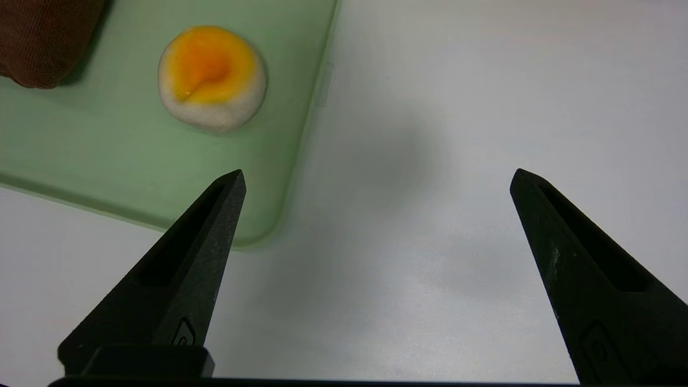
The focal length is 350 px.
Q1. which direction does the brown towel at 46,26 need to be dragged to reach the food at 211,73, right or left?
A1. right

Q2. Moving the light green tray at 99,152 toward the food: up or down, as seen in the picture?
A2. up

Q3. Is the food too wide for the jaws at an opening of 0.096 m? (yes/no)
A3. no

